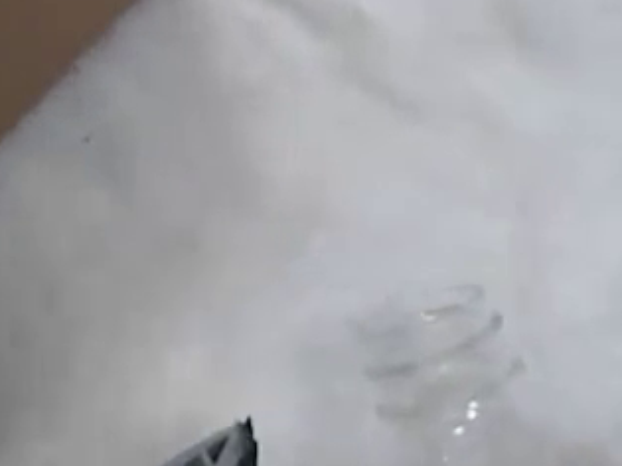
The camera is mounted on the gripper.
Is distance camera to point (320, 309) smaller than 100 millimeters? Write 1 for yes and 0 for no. 0
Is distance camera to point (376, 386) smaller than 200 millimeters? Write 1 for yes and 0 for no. 1
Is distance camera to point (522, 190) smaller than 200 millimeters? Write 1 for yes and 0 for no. 1
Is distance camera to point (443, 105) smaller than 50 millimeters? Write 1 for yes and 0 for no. 0
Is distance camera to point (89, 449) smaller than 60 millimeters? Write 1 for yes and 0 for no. 0
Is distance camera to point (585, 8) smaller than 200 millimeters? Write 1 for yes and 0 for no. 1
